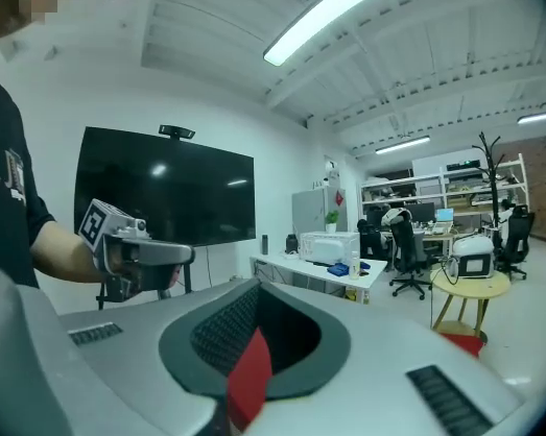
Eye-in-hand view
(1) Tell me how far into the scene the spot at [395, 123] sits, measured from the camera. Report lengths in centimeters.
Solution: 247 cm
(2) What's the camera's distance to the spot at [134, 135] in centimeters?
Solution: 66 cm
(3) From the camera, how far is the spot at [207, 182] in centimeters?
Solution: 102 cm
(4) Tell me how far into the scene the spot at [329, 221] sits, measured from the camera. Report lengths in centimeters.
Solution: 139 cm
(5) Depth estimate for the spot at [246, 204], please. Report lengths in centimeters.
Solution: 127 cm
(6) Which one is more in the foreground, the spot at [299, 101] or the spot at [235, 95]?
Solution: the spot at [235, 95]
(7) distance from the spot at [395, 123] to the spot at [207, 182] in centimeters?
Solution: 369 cm
